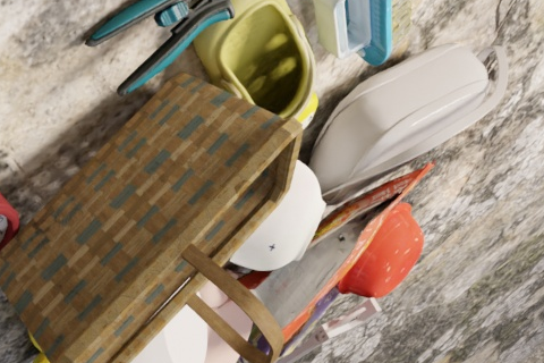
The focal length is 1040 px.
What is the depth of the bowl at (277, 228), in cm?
97.2
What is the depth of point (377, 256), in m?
1.191
